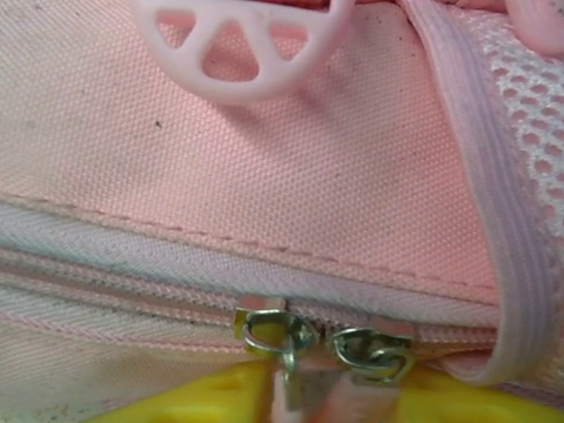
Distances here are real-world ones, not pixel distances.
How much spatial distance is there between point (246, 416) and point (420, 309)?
3.1 cm

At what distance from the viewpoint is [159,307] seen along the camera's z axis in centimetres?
7.9

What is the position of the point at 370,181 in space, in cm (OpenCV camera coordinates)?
(1.5, -0.5, 7.9)

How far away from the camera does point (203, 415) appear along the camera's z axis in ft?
0.236

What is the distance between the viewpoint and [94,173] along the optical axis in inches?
3.01

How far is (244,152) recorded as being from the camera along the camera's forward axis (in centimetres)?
8.2

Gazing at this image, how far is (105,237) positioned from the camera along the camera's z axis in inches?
2.96

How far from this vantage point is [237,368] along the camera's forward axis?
0.280ft

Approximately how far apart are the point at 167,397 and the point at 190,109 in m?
0.050

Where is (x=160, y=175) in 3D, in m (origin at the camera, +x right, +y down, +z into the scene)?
(-0.021, -0.006, 0.080)

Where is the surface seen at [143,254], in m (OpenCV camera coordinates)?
(-0.022, 0.007, 0.074)

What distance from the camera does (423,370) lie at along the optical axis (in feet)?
0.263

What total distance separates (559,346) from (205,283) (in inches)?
2.23

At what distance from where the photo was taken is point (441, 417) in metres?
0.066

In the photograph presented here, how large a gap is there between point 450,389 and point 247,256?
0.040 meters

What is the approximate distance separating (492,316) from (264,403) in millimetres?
40

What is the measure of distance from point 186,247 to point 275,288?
0.015 m

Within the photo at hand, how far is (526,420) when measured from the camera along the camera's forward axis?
6.3 cm
